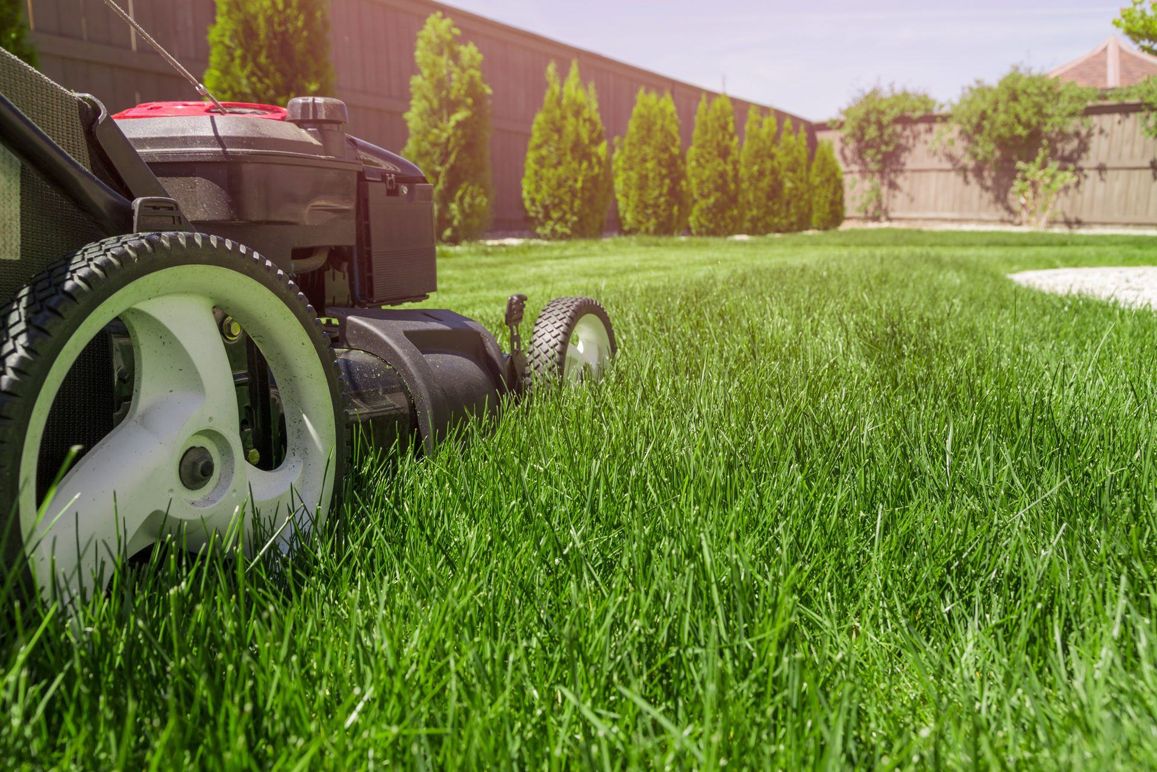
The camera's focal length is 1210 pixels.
Question: Find the real distance, not the image one, between the black tire at x=561, y=335 and the mower height adjustment lever at x=515, y=332. (in feet)
Answer: about 0.2 ft

